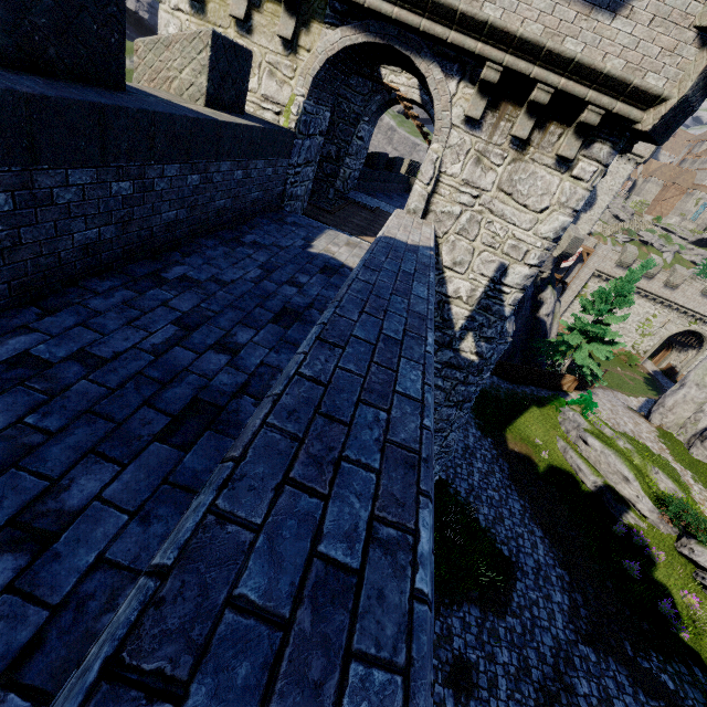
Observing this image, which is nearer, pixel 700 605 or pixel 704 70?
pixel 704 70

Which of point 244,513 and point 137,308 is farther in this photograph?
point 137,308

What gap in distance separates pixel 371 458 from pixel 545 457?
75.1 feet

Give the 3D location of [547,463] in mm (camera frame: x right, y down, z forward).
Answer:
(11312, 6413, 20625)

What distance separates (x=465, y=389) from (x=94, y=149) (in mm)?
9168

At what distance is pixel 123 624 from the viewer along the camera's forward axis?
0.97 meters

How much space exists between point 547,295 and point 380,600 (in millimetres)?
33045

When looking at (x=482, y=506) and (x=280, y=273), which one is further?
(x=482, y=506)

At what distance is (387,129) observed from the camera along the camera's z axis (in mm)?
76750

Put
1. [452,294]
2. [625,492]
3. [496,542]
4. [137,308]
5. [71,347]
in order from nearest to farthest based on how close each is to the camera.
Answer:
[71,347] < [137,308] < [452,294] < [496,542] < [625,492]

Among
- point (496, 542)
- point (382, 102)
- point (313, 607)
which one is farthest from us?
point (496, 542)

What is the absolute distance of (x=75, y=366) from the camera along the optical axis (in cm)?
290

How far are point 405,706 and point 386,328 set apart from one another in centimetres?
231

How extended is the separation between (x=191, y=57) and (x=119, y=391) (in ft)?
17.5

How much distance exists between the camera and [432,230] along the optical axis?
7.43 metres

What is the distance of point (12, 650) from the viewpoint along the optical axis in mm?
1558

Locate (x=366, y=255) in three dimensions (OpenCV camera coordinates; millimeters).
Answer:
(160, -1233, 4457)

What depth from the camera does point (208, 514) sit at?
128cm

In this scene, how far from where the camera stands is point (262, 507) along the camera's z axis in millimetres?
1371

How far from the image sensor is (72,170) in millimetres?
3211

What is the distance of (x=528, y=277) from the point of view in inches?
331

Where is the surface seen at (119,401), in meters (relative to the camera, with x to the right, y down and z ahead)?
(-1.81, 0.37, 2.75)

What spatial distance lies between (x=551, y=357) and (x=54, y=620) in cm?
3207
